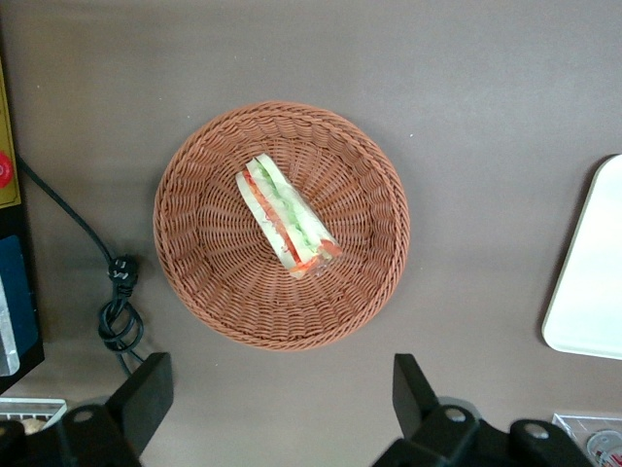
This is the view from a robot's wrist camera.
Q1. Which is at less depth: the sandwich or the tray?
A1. sandwich

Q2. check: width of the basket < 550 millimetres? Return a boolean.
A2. true

